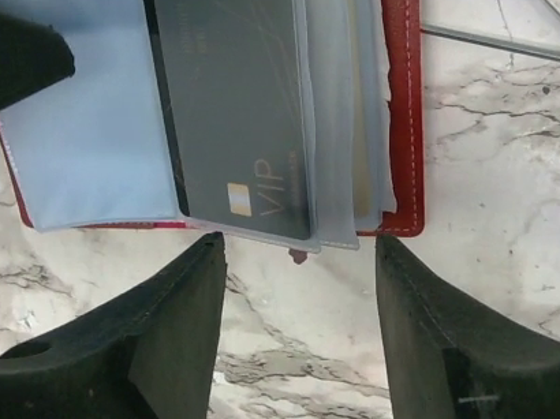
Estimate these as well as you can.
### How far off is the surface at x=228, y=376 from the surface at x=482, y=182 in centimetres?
13.7 cm

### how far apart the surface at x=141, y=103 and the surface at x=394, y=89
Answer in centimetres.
8.5 cm

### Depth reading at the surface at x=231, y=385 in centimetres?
23.8 cm

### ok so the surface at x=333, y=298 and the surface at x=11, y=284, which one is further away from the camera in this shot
The surface at x=11, y=284

